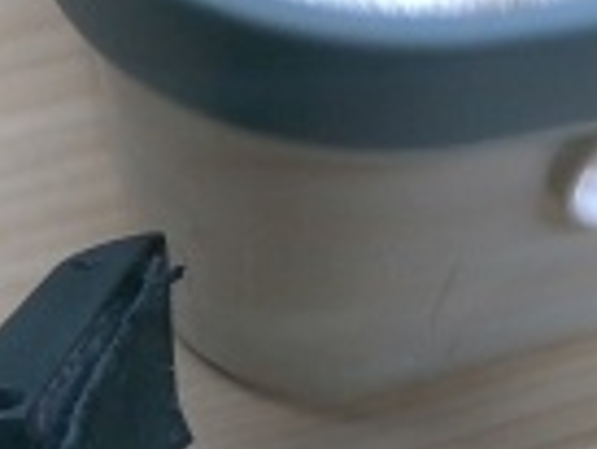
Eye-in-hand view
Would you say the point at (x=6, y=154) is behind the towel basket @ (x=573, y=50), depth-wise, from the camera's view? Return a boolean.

True

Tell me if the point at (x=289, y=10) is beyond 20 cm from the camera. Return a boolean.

False

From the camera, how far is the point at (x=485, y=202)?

11.7 cm.

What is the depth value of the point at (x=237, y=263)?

The depth is 12.8 cm.

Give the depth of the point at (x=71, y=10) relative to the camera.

Estimated at 10.2 cm.

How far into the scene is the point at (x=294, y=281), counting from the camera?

Looks like 12.8 cm.

